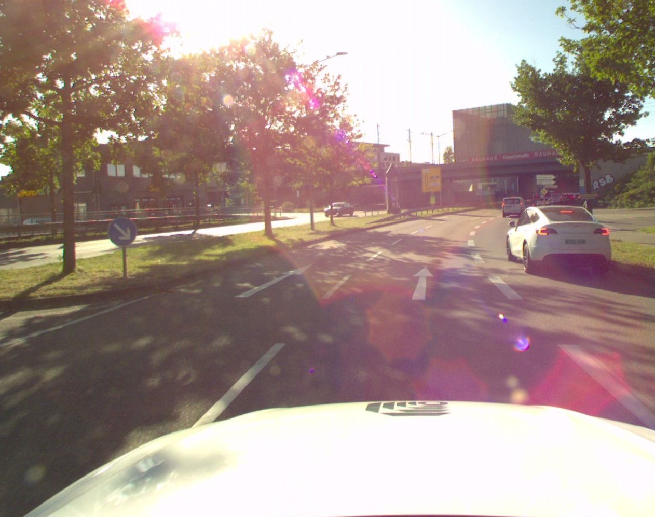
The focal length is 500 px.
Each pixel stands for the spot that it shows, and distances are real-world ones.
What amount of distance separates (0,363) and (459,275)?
865 centimetres

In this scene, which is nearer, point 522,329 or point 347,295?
point 522,329

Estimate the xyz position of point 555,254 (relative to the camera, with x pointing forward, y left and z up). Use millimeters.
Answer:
(10272, -4928, 67)

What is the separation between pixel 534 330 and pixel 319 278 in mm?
6135

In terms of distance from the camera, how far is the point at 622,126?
62.3 ft

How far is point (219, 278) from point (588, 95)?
45.0 feet

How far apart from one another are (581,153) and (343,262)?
11272mm

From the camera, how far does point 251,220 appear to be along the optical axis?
144ft

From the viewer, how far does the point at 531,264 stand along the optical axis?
11015mm

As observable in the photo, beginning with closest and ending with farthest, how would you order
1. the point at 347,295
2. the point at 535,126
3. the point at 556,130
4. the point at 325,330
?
the point at 325,330
the point at 347,295
the point at 556,130
the point at 535,126

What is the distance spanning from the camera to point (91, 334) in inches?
278

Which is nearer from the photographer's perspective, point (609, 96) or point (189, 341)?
point (189, 341)

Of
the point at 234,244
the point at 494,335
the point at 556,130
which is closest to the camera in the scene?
the point at 494,335

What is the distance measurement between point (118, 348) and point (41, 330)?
1844mm

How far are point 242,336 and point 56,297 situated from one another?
14.4 ft

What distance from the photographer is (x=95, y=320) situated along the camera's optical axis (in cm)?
788

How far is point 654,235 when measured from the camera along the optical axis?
21.0 m

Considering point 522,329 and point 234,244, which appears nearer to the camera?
point 522,329

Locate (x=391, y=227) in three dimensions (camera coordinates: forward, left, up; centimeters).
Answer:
(3373, -455, 211)

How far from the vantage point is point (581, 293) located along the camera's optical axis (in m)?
8.66

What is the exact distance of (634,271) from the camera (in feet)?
34.7

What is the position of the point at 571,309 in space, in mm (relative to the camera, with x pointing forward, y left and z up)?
(7413, -3788, -792)

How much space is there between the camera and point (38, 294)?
30.7 ft
